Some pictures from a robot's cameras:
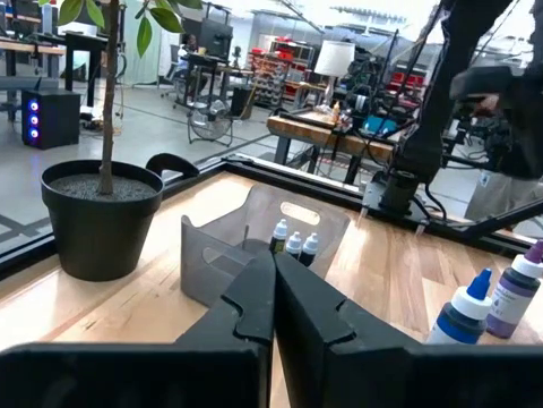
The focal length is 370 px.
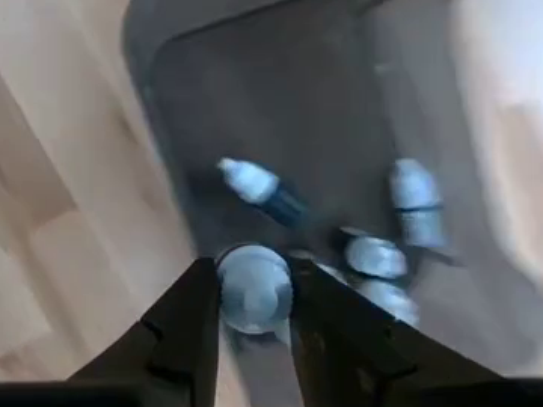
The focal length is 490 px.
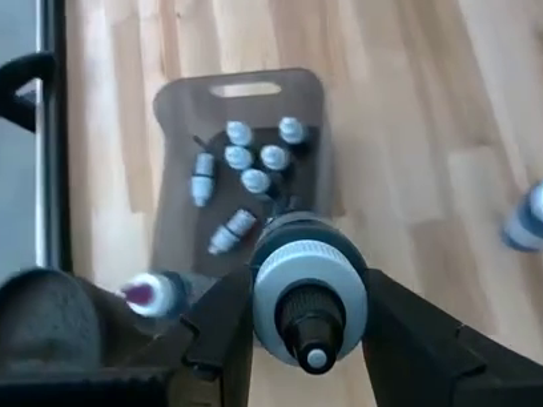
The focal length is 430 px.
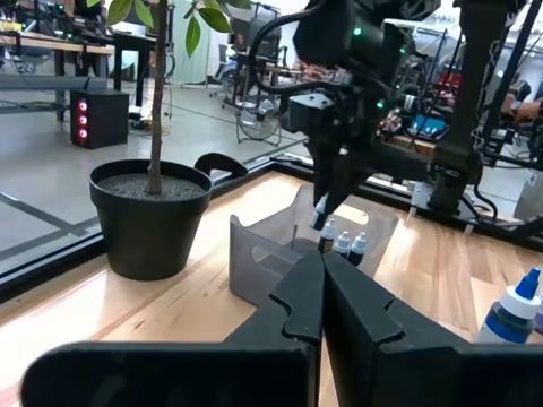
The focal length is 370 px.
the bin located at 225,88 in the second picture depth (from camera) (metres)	0.25
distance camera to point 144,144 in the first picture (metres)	3.13
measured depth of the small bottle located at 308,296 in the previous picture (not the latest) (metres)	0.09
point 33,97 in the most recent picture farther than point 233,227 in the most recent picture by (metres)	3.20
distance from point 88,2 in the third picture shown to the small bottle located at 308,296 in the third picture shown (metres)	0.55
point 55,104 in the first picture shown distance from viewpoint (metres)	2.77
